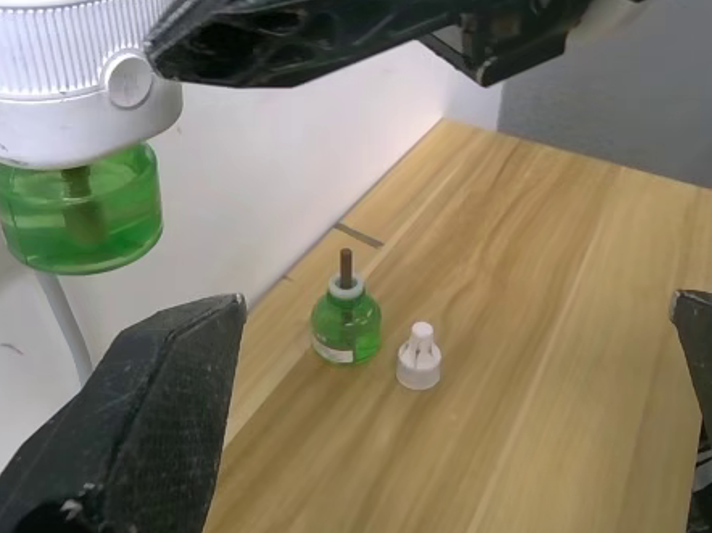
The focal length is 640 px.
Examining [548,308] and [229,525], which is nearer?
[229,525]

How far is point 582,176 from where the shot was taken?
60.1 cm

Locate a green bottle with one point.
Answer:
[71,210]

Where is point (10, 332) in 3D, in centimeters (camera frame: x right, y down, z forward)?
(-14.6, 2.8, 28.3)

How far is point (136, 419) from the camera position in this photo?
6.7 centimetres

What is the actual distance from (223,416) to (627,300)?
43.1 cm

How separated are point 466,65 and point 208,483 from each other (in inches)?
4.69

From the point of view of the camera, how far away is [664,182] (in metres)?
0.591

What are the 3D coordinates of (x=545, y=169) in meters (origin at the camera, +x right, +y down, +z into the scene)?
(0.183, -0.093, 0.608)

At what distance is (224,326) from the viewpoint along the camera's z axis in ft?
0.310

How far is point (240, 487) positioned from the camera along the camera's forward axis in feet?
1.173

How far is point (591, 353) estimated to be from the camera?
1.389ft

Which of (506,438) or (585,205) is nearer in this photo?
(506,438)

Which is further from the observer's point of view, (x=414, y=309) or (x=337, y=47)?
(x=414, y=309)

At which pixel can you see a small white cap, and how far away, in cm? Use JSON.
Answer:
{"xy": [418, 358], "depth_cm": 38.7}

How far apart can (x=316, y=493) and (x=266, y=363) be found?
9.9cm

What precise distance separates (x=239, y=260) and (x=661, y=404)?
0.285 meters

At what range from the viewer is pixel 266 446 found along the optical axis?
1.236ft

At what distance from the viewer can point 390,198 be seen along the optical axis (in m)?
0.560
